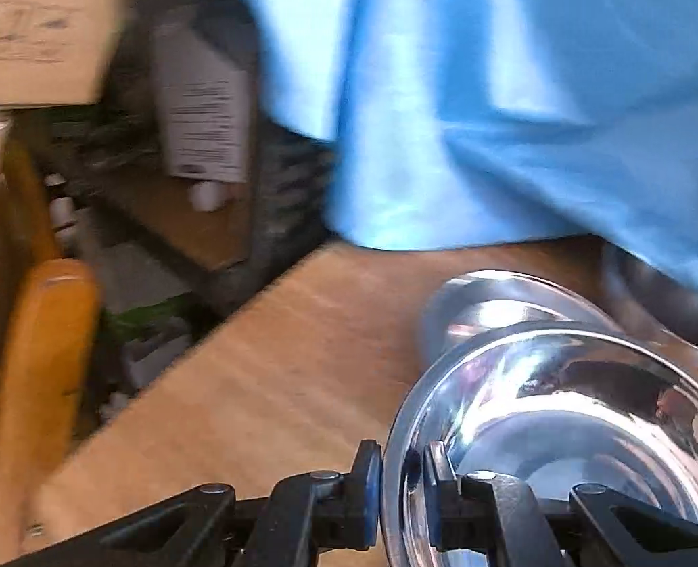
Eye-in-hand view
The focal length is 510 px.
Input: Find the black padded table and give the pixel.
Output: No black padded table in view, so I can't say.
